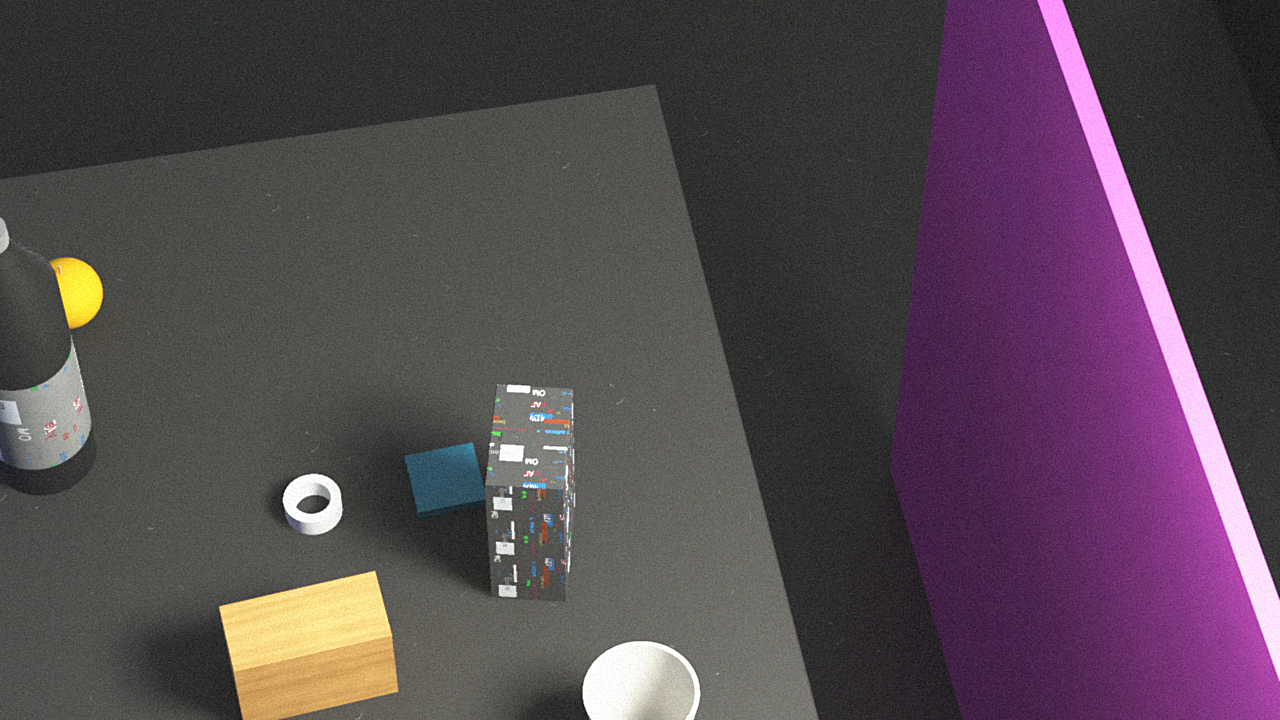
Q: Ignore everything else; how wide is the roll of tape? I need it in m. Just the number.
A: 0.05
